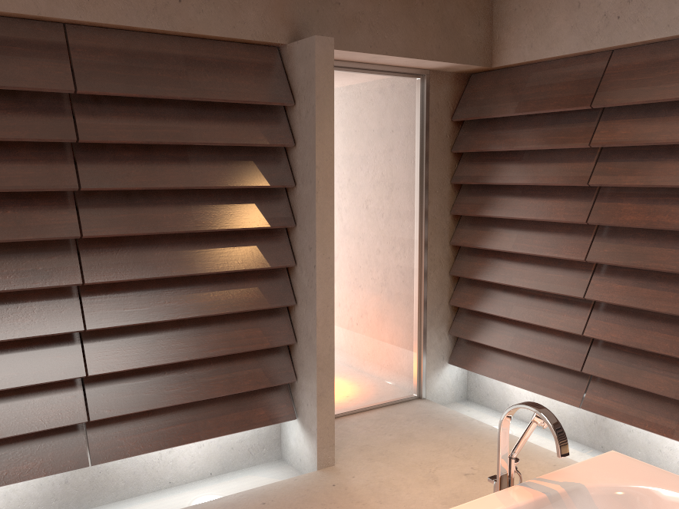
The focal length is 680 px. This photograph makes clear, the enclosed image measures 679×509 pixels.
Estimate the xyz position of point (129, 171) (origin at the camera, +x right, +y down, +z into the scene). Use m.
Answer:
(-0.87, -0.34, 2.80)

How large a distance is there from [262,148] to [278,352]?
987 millimetres

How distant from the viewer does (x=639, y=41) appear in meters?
3.18

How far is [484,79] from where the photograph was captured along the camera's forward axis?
13.4 ft

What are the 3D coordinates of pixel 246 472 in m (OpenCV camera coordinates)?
(-0.46, 1.07, 3.36)

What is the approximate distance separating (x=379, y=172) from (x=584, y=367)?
1519mm

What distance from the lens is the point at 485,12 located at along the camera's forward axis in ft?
12.7

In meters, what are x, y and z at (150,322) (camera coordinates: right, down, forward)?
(-0.80, 0.29, 2.88)

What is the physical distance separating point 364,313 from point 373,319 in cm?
8

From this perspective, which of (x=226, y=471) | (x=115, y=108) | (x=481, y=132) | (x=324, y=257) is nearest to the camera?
(x=115, y=108)

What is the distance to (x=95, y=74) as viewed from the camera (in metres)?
2.69

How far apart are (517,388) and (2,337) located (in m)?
2.83

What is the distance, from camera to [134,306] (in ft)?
9.42

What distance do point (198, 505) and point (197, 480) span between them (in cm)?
40

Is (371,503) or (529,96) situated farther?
(529,96)

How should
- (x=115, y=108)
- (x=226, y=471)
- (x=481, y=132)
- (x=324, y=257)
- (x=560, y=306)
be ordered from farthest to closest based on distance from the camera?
(x=481, y=132), (x=560, y=306), (x=226, y=471), (x=324, y=257), (x=115, y=108)

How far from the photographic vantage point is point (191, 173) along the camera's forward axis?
2945 mm

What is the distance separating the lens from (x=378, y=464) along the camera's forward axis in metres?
3.29

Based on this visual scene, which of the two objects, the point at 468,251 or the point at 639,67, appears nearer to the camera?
the point at 639,67

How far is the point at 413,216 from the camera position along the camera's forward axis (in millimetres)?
4094

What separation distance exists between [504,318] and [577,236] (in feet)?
2.39

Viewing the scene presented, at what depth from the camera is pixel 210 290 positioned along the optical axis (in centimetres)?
308

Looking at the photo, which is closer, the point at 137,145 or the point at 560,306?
the point at 137,145
